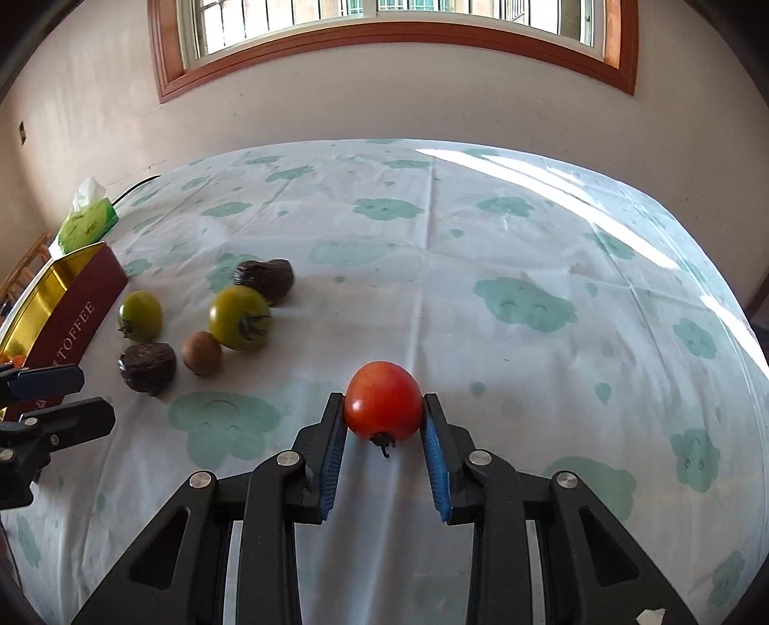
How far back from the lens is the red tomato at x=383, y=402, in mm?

~101 millimeters

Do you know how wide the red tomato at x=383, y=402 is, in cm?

~3 centimeters

